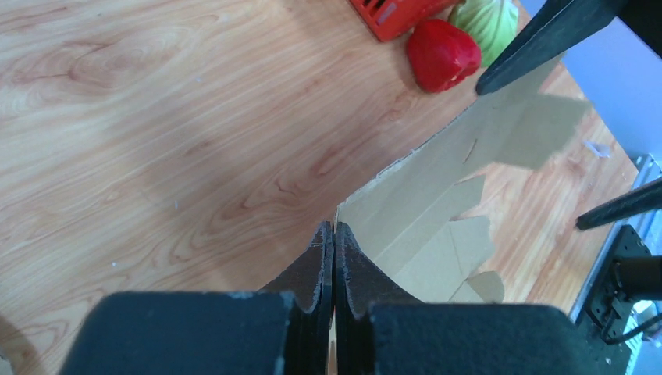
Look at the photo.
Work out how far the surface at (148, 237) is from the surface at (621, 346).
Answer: 62.1 cm
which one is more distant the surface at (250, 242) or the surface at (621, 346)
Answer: The surface at (621, 346)
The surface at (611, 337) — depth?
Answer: 46.4 cm
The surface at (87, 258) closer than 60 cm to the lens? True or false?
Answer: True
